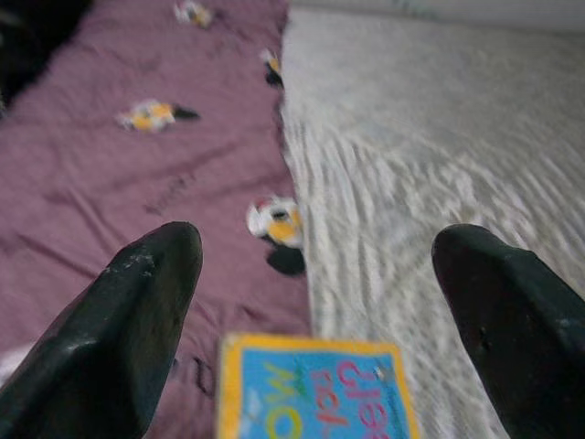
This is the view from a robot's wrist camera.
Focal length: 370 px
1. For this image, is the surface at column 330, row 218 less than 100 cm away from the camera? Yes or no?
Yes.
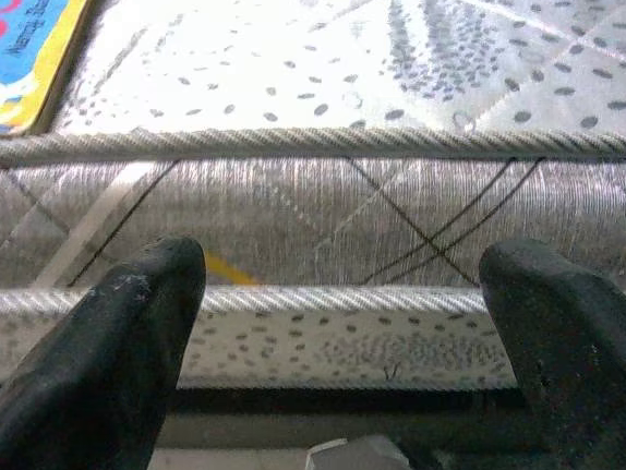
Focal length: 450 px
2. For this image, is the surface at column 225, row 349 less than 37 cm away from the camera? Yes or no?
Yes.
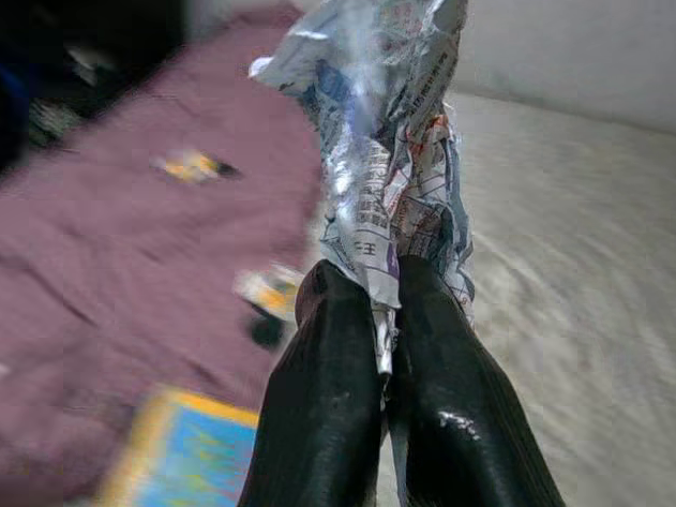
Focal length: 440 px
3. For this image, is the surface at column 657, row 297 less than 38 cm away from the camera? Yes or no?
No.
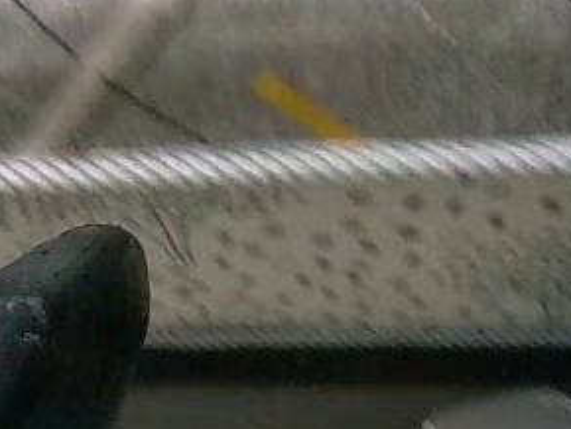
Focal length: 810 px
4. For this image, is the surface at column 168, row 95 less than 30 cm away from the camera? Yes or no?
Yes.
